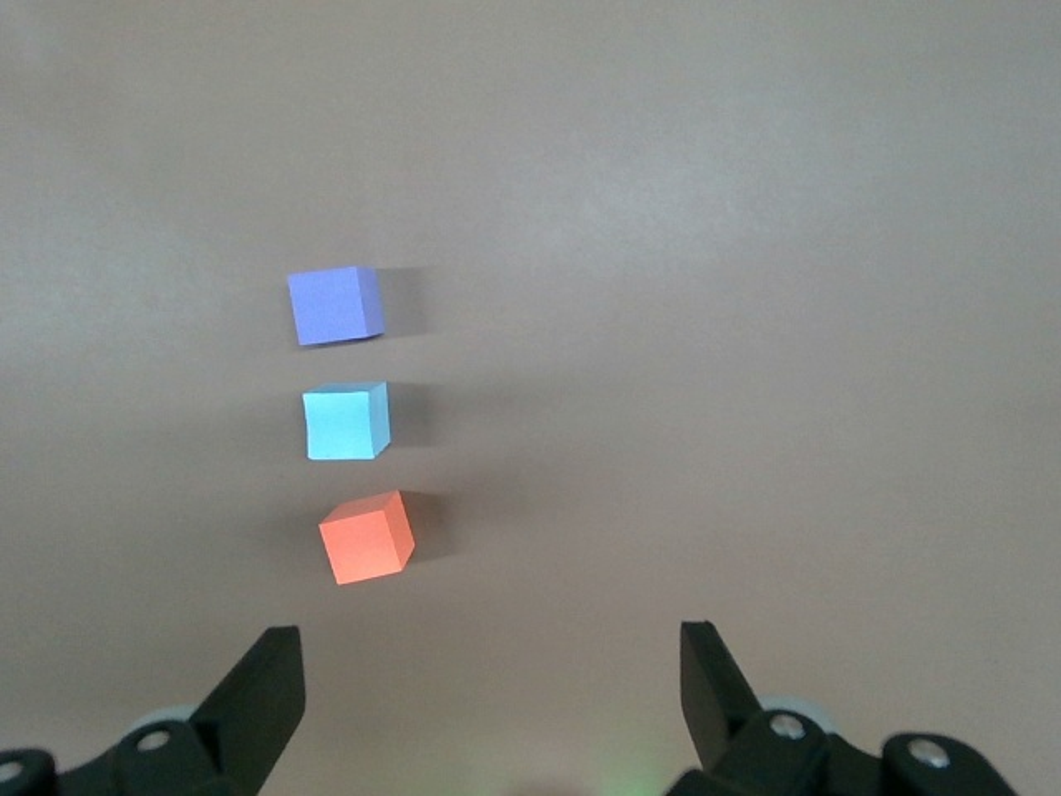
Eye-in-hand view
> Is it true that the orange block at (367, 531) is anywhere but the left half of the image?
No.
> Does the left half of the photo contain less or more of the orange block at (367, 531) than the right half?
More.
